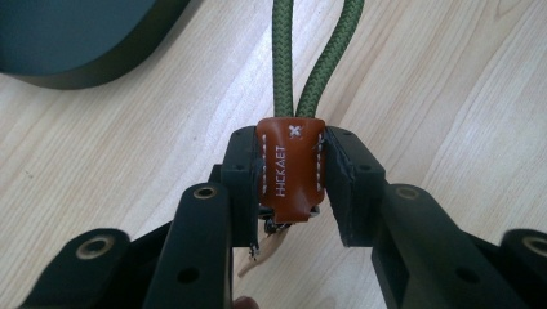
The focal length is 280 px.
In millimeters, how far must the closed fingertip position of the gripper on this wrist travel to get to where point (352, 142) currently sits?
26

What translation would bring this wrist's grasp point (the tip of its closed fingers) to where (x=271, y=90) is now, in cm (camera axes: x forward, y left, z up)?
(8.1, 0.6, 3.8)

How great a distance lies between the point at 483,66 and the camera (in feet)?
0.623

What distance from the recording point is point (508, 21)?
0.628ft

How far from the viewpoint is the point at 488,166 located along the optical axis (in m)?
0.186

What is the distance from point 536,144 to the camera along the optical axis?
7.36 inches

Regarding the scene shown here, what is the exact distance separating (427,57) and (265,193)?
0.541 ft

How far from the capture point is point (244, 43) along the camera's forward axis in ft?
0.623

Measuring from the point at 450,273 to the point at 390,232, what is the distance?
0.060 ft

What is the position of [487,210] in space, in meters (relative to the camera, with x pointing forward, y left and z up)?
(0.184, -0.142, -0.037)

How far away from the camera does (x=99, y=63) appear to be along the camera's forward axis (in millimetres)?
164

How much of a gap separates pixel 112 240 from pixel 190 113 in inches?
5.36

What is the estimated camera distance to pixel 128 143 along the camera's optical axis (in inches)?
7.33

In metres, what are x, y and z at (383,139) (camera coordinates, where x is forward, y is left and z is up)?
(0.187, -0.074, 0.010)

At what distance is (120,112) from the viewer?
18.7 centimetres

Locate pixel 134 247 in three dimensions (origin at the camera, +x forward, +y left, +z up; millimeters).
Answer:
(66, 33, -22)

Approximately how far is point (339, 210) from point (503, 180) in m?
0.166

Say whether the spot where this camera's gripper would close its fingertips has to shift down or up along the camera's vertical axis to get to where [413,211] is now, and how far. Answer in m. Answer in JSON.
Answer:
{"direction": "down", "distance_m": 0.019}

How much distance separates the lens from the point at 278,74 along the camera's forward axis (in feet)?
0.316

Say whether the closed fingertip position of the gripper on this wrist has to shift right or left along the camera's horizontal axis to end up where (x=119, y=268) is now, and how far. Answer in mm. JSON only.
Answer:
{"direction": "left", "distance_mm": 35}

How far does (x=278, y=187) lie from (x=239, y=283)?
0.116 metres

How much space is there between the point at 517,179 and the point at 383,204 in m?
0.174
